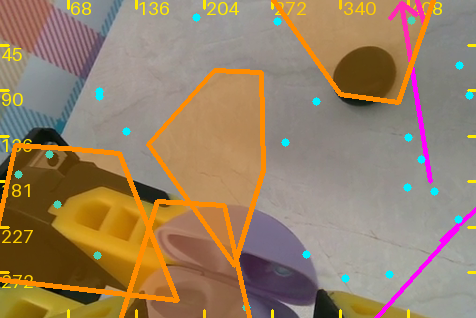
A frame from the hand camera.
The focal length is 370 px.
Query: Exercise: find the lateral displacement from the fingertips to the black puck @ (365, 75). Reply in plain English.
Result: 108 mm right to line up with the black puck @ (365, 75).
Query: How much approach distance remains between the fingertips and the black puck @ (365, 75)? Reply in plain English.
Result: 224 mm ahead.
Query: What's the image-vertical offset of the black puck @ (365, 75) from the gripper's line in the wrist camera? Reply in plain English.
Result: It's 13 mm up.
